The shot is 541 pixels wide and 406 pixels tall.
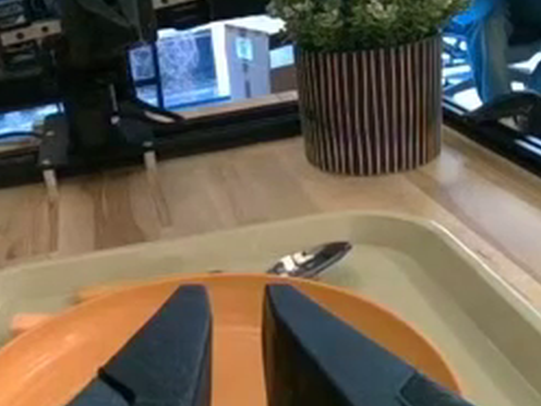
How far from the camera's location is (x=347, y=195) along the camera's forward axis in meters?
0.63

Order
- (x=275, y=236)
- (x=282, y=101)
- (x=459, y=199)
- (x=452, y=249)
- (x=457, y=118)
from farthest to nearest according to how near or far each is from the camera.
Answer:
(x=282, y=101), (x=457, y=118), (x=459, y=199), (x=275, y=236), (x=452, y=249)

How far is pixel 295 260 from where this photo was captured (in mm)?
493

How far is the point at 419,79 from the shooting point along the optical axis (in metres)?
0.64

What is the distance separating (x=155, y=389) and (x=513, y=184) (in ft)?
1.93

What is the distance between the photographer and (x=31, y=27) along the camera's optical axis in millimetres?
542

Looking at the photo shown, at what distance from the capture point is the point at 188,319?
0.09 m

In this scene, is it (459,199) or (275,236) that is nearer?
(275,236)

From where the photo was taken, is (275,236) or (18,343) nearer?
(18,343)

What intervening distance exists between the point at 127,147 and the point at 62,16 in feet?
0.70

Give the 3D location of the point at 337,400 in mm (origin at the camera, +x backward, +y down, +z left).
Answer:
(-72, 20, -6)

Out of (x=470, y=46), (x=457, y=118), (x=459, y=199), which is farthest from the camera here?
(x=470, y=46)

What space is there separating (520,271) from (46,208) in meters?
0.42

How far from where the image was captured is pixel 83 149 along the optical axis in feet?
2.41

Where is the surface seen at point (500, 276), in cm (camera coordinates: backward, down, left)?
(-48.5, 4.7, -14.7)

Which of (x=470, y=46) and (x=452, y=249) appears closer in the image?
(x=452, y=249)

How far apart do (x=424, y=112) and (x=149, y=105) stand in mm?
325

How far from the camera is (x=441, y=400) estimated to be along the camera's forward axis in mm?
72

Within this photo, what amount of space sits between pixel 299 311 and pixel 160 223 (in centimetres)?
52.2

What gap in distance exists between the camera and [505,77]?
2.96 m

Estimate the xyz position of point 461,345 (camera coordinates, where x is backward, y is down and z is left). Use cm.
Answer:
(-41.2, 7.9, -10.4)

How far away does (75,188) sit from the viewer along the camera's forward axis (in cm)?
70.7

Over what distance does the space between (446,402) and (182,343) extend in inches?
1.16
